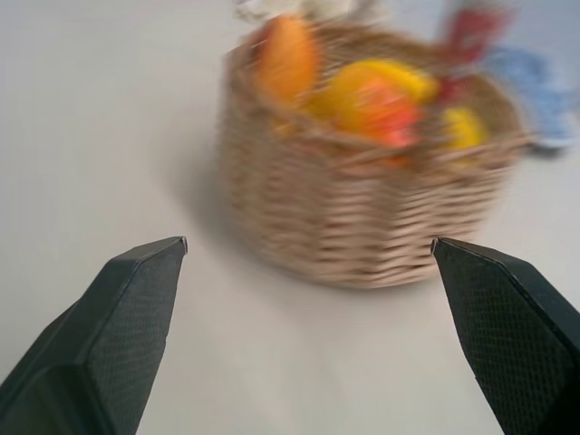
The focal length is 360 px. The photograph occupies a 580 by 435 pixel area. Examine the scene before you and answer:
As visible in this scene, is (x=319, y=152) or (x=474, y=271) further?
(x=319, y=152)

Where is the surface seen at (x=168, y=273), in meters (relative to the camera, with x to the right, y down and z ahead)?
(-0.029, 0.014, 0.088)

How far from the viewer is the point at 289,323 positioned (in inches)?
7.87

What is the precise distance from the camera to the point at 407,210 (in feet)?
0.572

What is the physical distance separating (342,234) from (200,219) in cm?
10.4

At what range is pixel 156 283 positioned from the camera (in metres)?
0.080

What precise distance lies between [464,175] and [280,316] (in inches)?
4.74

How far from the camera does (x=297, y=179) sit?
17.4cm

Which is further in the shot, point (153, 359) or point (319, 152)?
point (319, 152)

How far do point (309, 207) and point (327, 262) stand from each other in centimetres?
4.0

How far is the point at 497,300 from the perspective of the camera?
7.2cm

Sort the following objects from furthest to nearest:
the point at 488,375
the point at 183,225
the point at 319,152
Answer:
the point at 183,225 → the point at 319,152 → the point at 488,375

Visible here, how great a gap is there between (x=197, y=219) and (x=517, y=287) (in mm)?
204

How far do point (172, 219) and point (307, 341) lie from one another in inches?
4.69

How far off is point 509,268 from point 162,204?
221 mm

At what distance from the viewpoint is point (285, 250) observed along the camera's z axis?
210 millimetres

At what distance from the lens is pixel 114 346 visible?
0.201 ft

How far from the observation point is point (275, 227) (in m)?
0.204

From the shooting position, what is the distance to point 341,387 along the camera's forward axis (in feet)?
0.593

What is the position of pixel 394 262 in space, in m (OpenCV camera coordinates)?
(0.061, 0.026, 0.198)

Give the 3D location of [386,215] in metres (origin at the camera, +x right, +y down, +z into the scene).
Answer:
(0.050, 0.000, 0.175)

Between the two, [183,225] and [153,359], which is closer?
[153,359]

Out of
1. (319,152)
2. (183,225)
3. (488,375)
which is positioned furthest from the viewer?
(183,225)
